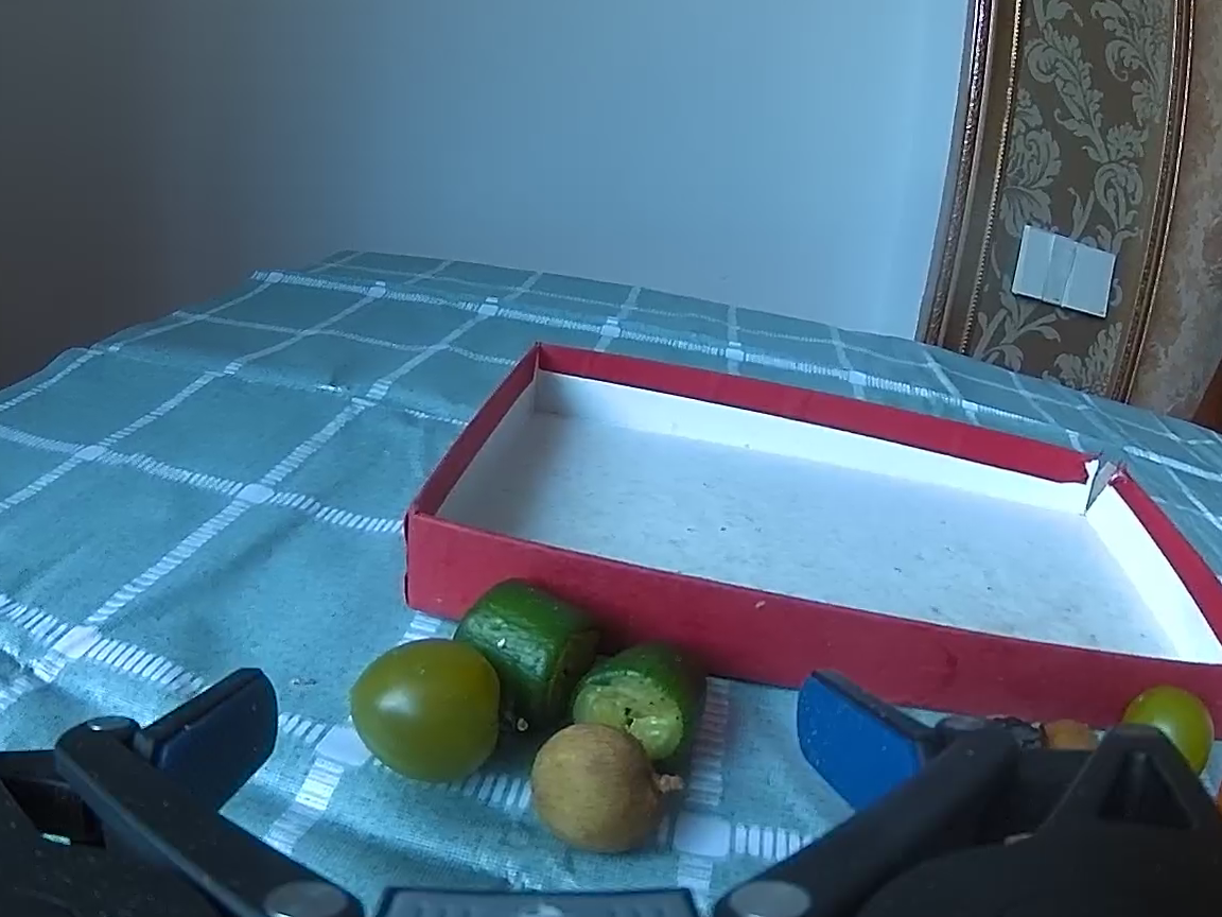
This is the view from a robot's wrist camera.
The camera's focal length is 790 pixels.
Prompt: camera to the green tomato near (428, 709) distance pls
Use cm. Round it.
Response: 16 cm

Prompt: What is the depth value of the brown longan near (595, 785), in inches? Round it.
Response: 6 in

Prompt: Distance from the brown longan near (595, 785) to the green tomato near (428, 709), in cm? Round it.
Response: 4 cm

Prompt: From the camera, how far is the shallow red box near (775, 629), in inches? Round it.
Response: 8 in

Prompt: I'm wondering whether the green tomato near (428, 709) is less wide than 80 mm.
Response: yes

